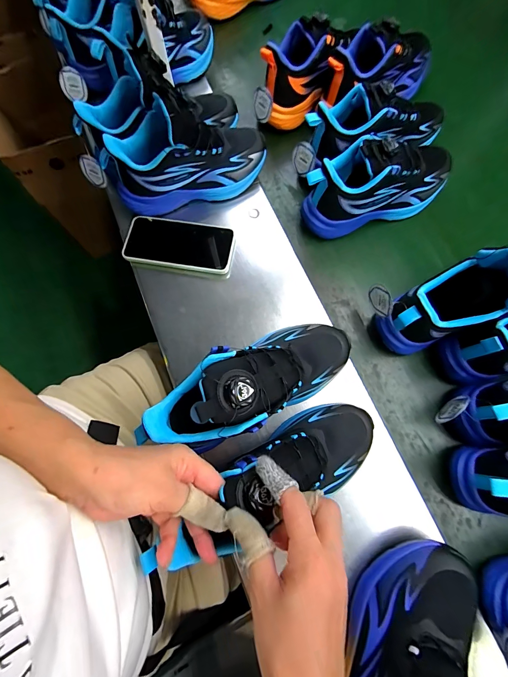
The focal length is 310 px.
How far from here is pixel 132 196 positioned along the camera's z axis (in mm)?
445

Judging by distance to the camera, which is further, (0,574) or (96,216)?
(96,216)

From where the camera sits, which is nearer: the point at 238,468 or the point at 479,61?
the point at 238,468

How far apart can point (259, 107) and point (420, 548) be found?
2.211 ft

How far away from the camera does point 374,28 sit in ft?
1.49

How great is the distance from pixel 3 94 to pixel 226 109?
36.18 inches

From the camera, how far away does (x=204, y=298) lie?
17.78 inches

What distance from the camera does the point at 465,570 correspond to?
312mm

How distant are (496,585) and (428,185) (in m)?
0.53

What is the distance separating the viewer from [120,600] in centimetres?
23.3

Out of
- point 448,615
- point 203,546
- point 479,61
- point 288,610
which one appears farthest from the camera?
point 479,61

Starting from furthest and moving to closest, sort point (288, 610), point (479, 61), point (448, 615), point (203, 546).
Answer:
1. point (479, 61)
2. point (448, 615)
3. point (203, 546)
4. point (288, 610)

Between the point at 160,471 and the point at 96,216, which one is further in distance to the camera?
the point at 96,216

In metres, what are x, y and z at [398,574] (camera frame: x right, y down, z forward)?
(0.152, 0.249, 0.321)

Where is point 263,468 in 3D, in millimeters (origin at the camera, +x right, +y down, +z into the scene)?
(8, 111, 260)

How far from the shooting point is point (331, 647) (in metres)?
0.19

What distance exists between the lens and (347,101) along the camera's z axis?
1.491ft

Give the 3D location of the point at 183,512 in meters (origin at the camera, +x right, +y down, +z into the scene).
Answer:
(-0.055, 0.137, 0.240)

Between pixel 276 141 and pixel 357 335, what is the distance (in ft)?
1.29

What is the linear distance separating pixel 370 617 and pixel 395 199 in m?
0.53

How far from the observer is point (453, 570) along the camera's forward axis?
1.012 ft

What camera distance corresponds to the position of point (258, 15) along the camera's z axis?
25.24 inches

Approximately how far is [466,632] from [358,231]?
19.76 inches
